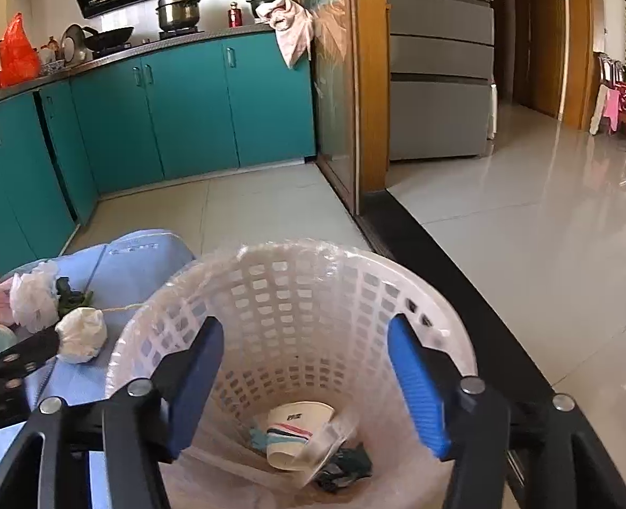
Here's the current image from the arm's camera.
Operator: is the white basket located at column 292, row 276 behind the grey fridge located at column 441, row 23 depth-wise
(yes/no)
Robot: No
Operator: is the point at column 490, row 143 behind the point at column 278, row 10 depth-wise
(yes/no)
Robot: Yes
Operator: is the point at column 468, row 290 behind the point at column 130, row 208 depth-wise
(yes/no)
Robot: No
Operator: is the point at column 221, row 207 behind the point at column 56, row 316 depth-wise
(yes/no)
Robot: Yes
